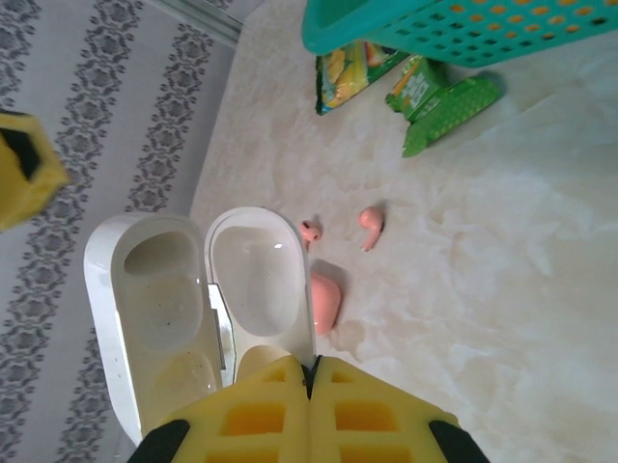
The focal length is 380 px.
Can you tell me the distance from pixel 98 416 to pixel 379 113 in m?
0.79

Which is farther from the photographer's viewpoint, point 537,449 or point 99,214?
point 99,214

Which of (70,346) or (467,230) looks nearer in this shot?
(467,230)

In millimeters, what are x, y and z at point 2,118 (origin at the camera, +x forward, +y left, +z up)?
(155, 127, 49)

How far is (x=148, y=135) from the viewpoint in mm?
712

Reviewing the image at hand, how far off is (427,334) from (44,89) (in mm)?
710

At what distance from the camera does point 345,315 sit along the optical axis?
288 millimetres

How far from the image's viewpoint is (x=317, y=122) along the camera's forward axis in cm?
39.2

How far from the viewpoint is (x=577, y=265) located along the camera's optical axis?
0.17m

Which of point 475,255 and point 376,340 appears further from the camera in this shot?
point 376,340

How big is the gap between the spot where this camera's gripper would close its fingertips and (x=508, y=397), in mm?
134

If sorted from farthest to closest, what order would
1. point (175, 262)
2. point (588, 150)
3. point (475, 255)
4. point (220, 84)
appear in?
point (220, 84)
point (475, 255)
point (588, 150)
point (175, 262)

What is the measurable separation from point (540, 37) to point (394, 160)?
11.9cm

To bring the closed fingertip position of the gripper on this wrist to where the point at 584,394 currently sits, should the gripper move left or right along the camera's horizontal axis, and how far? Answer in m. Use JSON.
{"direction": "right", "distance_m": 0.113}

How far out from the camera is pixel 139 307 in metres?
0.08

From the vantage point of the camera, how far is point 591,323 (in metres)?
0.16

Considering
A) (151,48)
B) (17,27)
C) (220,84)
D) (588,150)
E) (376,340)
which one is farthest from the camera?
(220,84)

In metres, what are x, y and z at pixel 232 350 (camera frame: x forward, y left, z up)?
(0.092, 0.019, -0.028)

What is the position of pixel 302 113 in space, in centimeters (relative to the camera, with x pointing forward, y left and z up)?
(42.4, 0.7, 13.7)

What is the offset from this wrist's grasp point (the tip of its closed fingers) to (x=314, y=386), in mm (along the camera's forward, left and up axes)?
(-18, 0, 5)

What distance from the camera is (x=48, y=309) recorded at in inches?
26.35

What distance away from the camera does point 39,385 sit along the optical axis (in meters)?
0.68

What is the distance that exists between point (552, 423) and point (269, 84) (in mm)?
497

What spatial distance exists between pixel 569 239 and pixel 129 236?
184 mm

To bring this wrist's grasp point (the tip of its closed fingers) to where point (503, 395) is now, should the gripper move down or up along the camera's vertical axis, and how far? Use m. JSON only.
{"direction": "down", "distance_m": 0.042}

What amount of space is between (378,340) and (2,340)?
696 mm

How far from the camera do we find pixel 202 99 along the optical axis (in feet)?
2.47
